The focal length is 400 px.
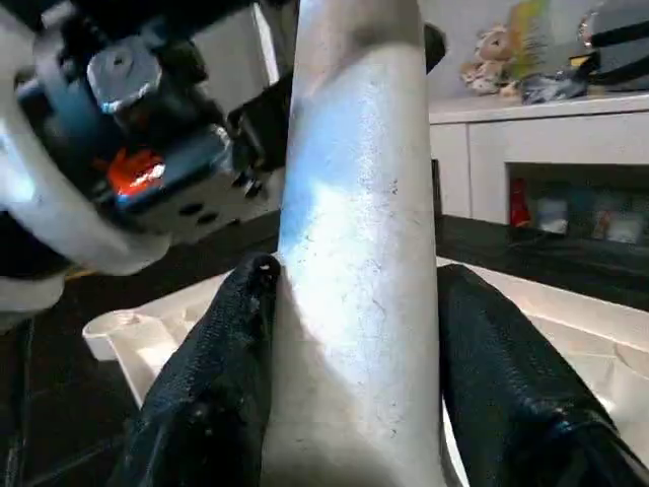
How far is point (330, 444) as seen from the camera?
77mm

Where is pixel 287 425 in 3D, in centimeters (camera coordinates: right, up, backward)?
(-0.8, -3.6, -8.1)

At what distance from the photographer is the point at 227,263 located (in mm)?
616

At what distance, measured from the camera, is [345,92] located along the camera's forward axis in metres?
0.100

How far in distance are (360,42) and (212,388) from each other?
9.0 centimetres

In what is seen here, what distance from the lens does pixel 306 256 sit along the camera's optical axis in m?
0.092

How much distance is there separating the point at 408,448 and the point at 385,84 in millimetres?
84

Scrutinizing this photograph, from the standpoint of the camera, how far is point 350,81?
101 mm

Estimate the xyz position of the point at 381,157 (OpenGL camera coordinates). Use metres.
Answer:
(0.013, 0.022, -0.095)

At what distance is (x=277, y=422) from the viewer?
0.082 metres

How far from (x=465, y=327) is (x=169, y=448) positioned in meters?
0.060

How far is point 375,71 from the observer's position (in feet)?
0.332

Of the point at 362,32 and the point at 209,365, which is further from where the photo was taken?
the point at 362,32

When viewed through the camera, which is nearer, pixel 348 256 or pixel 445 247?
pixel 348 256

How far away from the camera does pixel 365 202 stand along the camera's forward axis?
92mm

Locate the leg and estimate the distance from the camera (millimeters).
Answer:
[356, 265], 88 millimeters

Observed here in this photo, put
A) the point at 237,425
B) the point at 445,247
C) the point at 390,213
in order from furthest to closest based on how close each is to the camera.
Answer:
the point at 445,247 → the point at 390,213 → the point at 237,425
